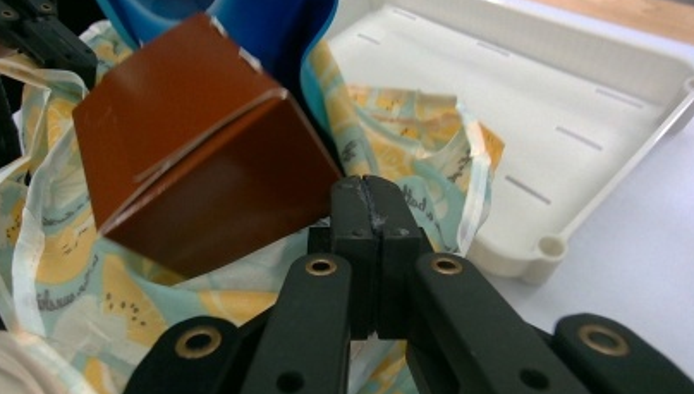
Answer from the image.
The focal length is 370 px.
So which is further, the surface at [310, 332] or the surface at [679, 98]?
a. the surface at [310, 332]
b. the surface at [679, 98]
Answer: b
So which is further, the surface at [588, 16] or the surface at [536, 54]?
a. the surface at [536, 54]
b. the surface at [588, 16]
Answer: b
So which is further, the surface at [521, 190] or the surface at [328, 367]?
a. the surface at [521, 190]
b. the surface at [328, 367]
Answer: a
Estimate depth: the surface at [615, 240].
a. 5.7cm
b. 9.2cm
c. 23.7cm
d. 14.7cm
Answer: c
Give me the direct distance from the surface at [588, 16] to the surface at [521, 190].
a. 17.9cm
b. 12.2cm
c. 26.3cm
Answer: c
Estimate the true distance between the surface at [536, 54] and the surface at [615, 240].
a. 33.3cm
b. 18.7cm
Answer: b
